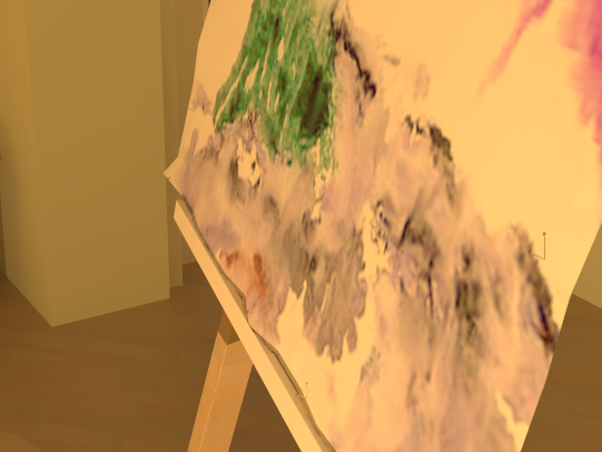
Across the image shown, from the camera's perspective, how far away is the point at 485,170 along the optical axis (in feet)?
2.47

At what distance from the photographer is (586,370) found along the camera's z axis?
2.54 m

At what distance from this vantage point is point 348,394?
932 mm

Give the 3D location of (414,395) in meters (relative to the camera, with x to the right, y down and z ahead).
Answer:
(0.09, 0.14, 0.82)

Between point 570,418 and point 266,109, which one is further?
point 570,418

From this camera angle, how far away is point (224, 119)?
4.64 ft

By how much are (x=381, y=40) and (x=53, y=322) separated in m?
1.95

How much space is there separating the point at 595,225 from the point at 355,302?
0.36m

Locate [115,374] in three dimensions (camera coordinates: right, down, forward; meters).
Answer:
(-0.46, 0.37, 2.49)

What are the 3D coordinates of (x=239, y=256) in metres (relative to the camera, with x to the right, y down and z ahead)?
(-0.08, 0.04, 1.28)

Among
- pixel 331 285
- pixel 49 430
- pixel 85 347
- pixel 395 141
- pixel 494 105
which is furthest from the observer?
pixel 85 347

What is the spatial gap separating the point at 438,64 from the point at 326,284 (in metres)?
0.28

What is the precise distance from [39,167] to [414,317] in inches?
74.1

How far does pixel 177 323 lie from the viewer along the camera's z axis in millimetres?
2744

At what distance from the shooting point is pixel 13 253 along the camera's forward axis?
113 inches

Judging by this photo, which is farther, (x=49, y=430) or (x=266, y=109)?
(x=49, y=430)

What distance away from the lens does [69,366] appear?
99.3 inches

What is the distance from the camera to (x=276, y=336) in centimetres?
112

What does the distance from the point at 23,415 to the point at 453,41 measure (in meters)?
1.77

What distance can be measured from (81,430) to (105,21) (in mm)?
992

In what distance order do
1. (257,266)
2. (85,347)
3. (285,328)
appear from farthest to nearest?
(85,347), (257,266), (285,328)

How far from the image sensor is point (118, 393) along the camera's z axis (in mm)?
2408

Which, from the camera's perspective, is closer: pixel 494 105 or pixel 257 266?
pixel 494 105
